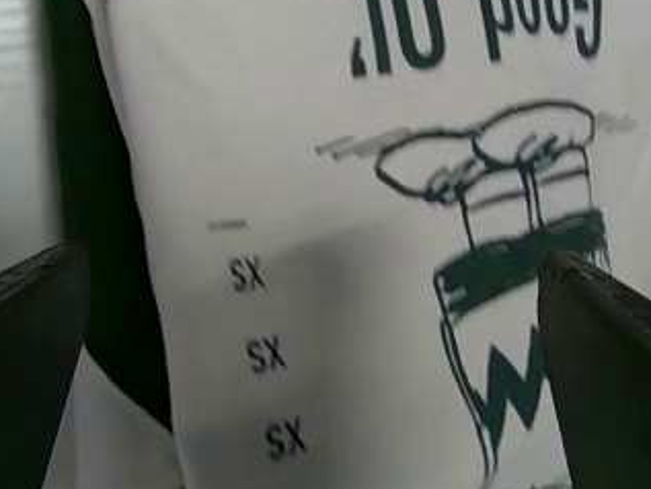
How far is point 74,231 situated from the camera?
0.683 ft

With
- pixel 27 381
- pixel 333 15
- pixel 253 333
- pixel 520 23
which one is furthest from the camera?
pixel 520 23

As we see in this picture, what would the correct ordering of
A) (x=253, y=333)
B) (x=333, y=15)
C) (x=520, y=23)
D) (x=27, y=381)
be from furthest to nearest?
(x=520, y=23) > (x=333, y=15) > (x=253, y=333) > (x=27, y=381)

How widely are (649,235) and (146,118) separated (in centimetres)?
17.7

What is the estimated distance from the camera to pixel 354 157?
0.662ft

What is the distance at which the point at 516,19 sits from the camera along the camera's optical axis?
22.7 centimetres

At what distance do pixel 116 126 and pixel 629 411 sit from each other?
0.477 ft

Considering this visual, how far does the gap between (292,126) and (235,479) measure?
81 mm

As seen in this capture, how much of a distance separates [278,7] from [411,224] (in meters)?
0.06

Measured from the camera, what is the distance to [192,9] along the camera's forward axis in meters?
0.18

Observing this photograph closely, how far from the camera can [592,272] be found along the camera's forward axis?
12.9 centimetres

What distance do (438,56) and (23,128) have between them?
0.11m

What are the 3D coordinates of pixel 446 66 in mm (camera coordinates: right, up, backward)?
(33, 48, -214)

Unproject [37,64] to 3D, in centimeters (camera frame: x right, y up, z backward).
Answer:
(-7.2, 4.5, -20.0)

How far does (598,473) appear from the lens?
0.381 ft

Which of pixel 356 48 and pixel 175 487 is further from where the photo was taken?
pixel 175 487

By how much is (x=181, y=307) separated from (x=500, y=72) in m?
0.11

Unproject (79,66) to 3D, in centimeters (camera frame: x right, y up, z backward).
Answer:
(-6.1, 4.4, -19.7)

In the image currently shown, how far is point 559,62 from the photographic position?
0.24 m

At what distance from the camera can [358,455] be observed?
0.624 feet

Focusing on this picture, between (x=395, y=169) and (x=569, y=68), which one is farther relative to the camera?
(x=569, y=68)

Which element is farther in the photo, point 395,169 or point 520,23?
point 520,23

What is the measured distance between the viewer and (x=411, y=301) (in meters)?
0.20
